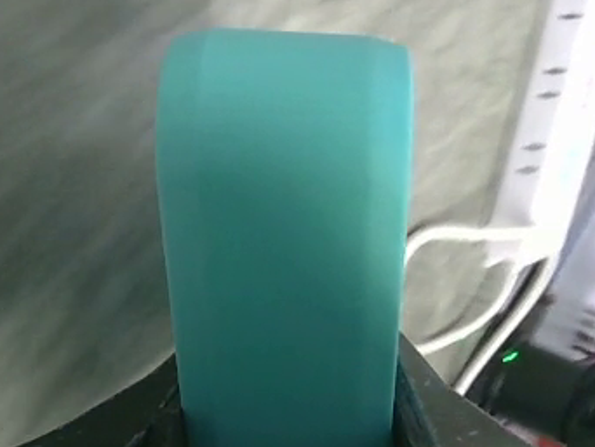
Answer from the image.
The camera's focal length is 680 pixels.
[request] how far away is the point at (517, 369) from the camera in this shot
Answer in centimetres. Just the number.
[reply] 46.9
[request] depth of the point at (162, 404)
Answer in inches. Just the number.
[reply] 3.8
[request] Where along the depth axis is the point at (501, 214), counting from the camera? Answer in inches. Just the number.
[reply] 15.7
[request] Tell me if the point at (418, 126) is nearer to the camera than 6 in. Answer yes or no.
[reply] no
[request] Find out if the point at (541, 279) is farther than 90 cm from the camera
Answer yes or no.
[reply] no
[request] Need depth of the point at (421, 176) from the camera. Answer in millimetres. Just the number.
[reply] 305
